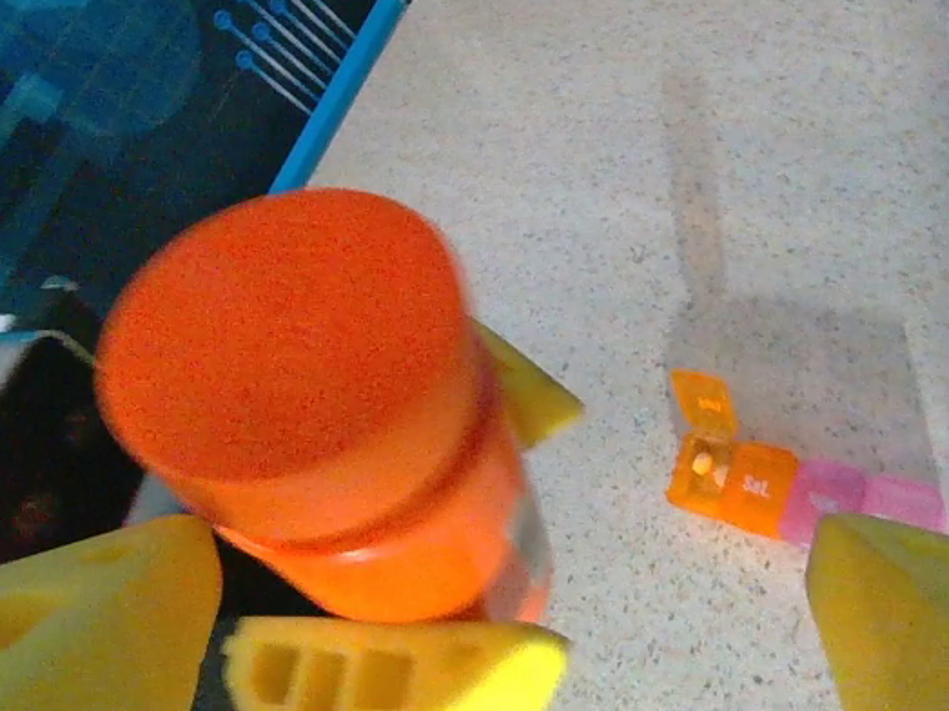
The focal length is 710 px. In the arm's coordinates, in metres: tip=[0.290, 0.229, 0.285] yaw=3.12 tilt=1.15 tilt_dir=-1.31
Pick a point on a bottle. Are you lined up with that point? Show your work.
Bottle: pixel (309, 392)
Where the gripper would land, going straight down: (883, 698)
Offset right in the picture ≈ -0.010 m
Offset up in the picture ≈ 0.015 m
Picture right, in the arm's axes = (cos(yaw), sin(yaw)) = (cos(3.12), sin(3.12)) = (-1.000, 0.022)
Picture up, in the arm's axes = (-sin(yaw), cos(yaw)) = (-0.022, -1.000)
Move = offset right · picture right + offset up · picture up = -0.010 · (-1.000, 0.022) + 0.015 · (-0.022, -1.000) = (0.010, -0.015) m
New position = tip + move = (0.290, 0.229) + (0.010, -0.015) = (0.300, 0.214) m
Length of the move = √(0.010² + (-0.015)²) = 0.018 m
Lined up (within 0.02 m)? 0.018 < 0.02, so yes
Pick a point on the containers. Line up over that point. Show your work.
Containers: pixel (763, 483)
Where the gripper would land, going straight down: (883, 698)
Offset right in the picture ≈ -0.022 m
Offset up in the picture ≈ 0.086 m
Picture right, in the arm's axes = (cos(yaw), sin(yaw)) = (cos(3.12), sin(3.12)) = (-1.000, 0.022)
Picture up, in the arm's axes = (-sin(yaw), cos(yaw)) = (-0.022, -1.000)
Move = offset right · picture right + offset up · picture up = -0.022 · (-1.000, 0.022) + 0.086 · (-0.022, -1.000) = (0.020, -0.086) m
New position = tip + move = (0.290, 0.229) + (0.020, -0.086) = (0.310, 0.143) m
Length of the move = √(0.020² + (-0.086)²) = 0.088 m
Lined up already (within 0.02 m)? 0.088 ≥ 0.02, so no
